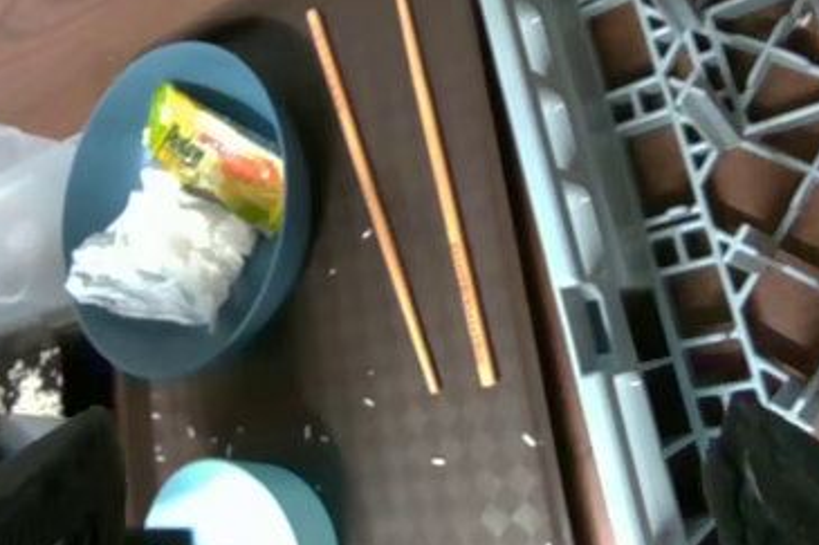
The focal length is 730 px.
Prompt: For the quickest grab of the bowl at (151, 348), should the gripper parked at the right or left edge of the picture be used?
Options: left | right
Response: left

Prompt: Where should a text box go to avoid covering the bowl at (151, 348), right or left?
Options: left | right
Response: right

